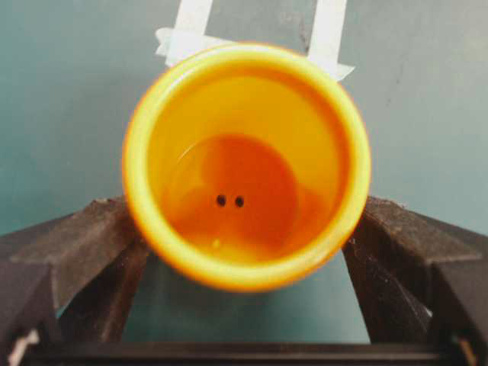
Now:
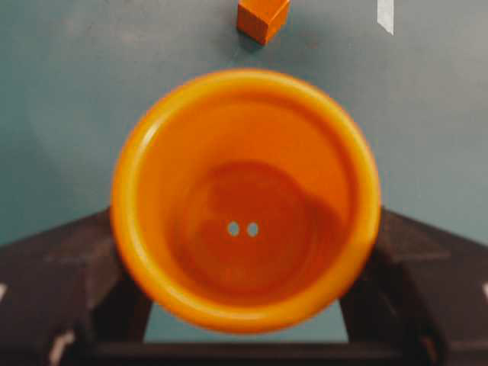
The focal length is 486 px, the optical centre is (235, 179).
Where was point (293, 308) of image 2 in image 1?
moved
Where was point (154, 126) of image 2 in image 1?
moved
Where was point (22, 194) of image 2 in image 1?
out of view
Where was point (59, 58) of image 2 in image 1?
out of view
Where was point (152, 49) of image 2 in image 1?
out of view
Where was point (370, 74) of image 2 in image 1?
out of view
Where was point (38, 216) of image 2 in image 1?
out of view
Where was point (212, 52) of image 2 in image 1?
out of view
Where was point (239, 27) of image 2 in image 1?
out of view
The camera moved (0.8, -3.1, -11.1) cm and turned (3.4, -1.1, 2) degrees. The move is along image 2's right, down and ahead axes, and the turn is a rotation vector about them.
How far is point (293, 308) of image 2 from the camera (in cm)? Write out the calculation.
Same point in image 1: it moved, so can't triangulate
Depth ≈ 9.5 cm
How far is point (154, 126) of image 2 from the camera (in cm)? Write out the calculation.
Same point in image 1: it moved, so can't triangulate
Depth ≈ 10.7 cm
